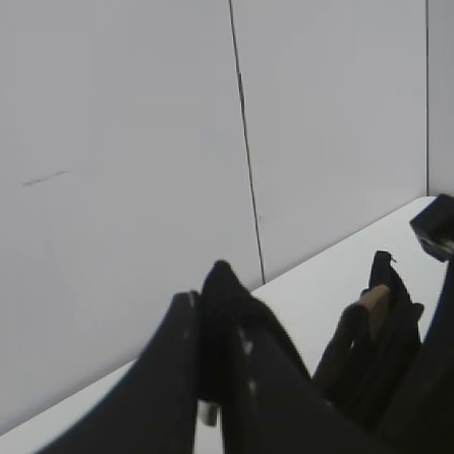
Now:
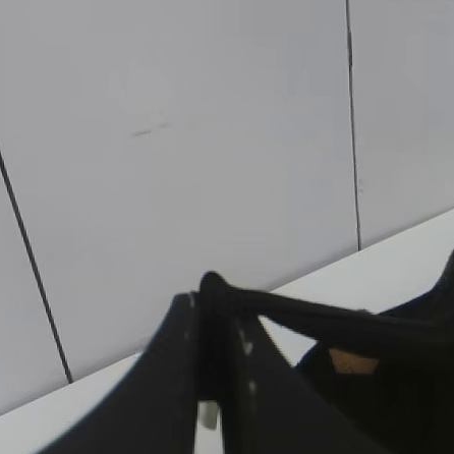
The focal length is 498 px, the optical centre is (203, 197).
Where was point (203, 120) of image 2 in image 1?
[99, 165]
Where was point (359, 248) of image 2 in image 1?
[264, 282]
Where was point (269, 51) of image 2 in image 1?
[162, 95]
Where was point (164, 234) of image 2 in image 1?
[63, 283]
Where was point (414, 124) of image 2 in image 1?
[306, 160]
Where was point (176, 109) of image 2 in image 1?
[70, 154]
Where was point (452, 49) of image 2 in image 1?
[334, 91]
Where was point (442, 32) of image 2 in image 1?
[323, 75]
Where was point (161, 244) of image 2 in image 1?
[60, 294]
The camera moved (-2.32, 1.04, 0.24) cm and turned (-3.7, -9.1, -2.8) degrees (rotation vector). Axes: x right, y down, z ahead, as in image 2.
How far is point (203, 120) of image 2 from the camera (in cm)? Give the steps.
Match in image 1: (99, 165)
Lens distortion: small
Corrected for the turn = (99, 165) rotated by (3.7, 9.1, 2.8) degrees = (182, 130)
Parallax in x = 182 - 203 = -21 px
Pixels from centre = 182 - 203 = -21 px
Depth = (focal length × move right - pixels from centre × move ahead) / parallax = (498 × (-2.32) - (-21) × 0.24) / (-21) = (-1155.36 - (-5.04)) / (-21) = -1150.32 / (-21) = 54.8 cm
